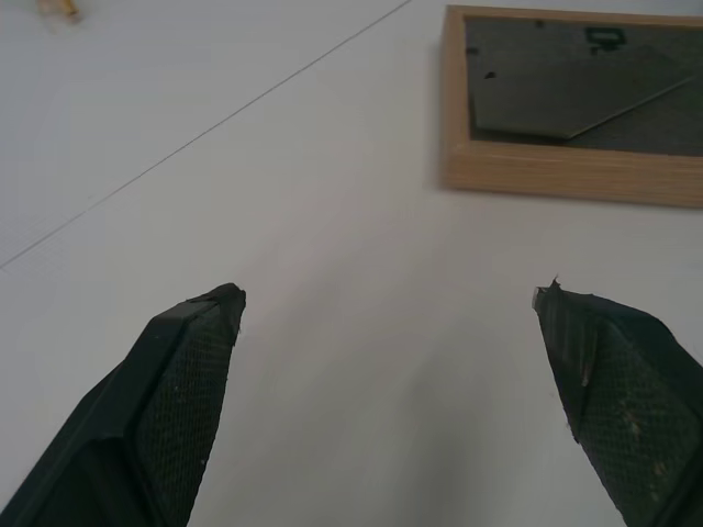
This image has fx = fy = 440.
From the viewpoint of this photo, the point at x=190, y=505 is 7.2 cm away.
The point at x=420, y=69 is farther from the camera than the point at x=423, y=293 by 9.1 cm.
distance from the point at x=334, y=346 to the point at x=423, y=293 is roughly 4.1 cm
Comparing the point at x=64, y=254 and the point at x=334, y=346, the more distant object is the point at x=64, y=254.
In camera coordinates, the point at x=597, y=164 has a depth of 18.1 cm.
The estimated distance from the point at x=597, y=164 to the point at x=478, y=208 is 5.1 cm.
